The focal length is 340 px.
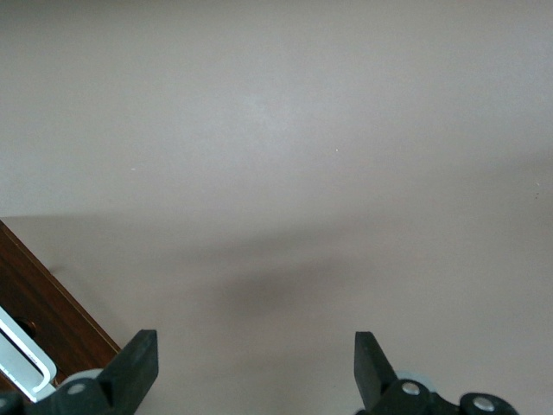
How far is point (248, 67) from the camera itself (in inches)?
20.32

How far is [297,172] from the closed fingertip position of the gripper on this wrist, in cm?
40.4

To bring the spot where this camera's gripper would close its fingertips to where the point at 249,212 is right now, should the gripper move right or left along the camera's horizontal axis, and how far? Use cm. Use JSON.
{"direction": "left", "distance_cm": 3.7}

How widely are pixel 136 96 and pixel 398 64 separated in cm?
41.3

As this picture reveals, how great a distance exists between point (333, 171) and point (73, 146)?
1.370 feet

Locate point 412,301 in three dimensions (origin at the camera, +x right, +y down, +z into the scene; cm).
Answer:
(23.7, 15.8, 59.3)

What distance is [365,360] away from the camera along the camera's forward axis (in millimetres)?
129

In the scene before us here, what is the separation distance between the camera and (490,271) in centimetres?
58.6

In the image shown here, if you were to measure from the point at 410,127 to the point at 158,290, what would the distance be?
50.2cm

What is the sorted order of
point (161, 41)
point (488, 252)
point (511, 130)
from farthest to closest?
point (488, 252) → point (511, 130) → point (161, 41)

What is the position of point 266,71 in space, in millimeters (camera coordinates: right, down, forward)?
(-19, -218, 517)

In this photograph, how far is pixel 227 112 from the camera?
20.77 inches

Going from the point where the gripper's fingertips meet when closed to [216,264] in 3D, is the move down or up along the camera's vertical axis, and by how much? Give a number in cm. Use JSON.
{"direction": "down", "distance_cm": 3.8}

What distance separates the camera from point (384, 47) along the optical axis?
51.5 cm

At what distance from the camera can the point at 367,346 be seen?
0.13 m

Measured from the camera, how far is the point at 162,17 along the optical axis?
0.50m

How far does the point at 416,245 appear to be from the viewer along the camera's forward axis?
0.57m

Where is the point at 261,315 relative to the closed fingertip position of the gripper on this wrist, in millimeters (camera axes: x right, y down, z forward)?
(-19, 129, 428)

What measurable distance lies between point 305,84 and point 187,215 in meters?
0.28

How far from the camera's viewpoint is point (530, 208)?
567 mm

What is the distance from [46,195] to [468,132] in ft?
2.29

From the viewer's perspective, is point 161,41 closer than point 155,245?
Yes

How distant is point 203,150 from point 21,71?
0.975ft

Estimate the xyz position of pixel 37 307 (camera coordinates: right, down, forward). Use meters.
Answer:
(-0.363, 0.143, 0.501)

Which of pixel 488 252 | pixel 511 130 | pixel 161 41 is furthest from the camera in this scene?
pixel 488 252
